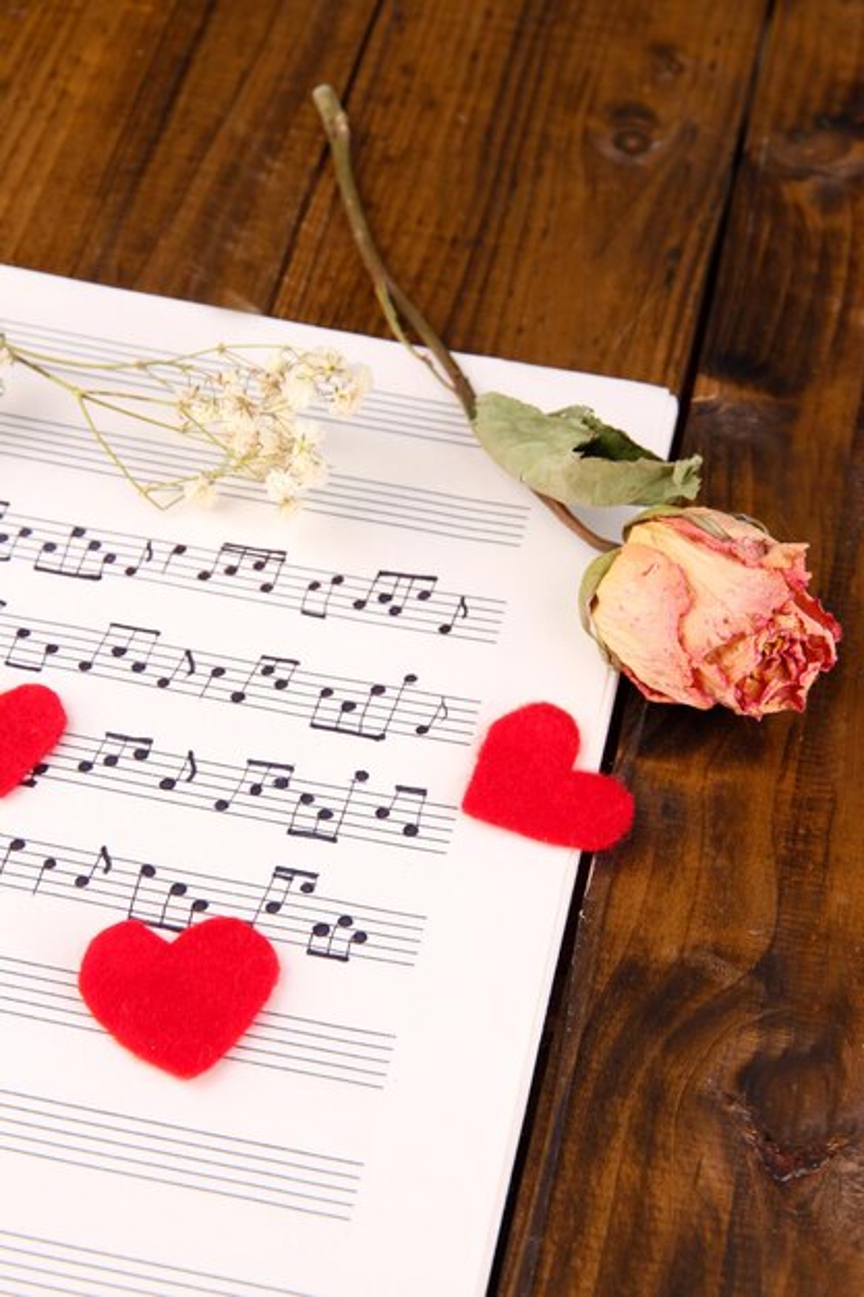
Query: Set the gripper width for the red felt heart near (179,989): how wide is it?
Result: 0.037m.
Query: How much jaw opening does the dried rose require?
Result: 0.039m.
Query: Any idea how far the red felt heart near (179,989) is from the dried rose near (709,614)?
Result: 0.127m.
